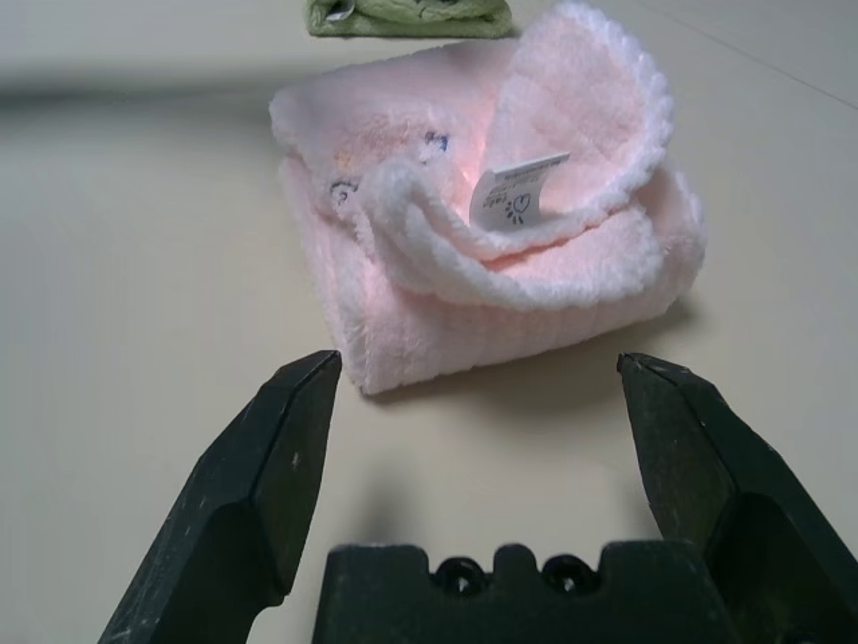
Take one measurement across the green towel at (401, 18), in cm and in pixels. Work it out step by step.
Physical span ≈ 16.9 cm
Edges: (306, 18), (511, 18)
Span in pixels = 511 - 306 = 205 px
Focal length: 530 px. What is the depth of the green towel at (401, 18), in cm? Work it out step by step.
Depth = focal length · physical span / span in pixels = 530 · 16.9 / 205 = 43.7 cm
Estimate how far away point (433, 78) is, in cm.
22.3
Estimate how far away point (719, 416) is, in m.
0.090
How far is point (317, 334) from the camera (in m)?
0.198
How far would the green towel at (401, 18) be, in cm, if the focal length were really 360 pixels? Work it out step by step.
Depth = focal length · physical span / span in pixels = 360 · 16.9 / 205 = 29.7 cm
